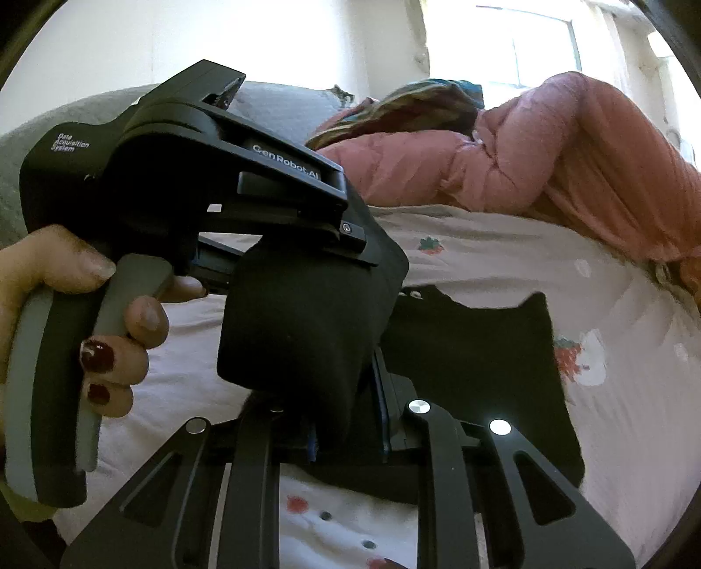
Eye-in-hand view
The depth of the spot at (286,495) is 5 inches.
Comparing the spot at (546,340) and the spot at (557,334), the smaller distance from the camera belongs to the spot at (546,340).
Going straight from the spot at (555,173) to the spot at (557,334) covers 16 inches.
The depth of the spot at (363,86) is 86 inches.
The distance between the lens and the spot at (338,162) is 22 inches.
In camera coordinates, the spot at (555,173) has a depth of 16 inches.
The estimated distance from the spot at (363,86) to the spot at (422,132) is 93 inches.
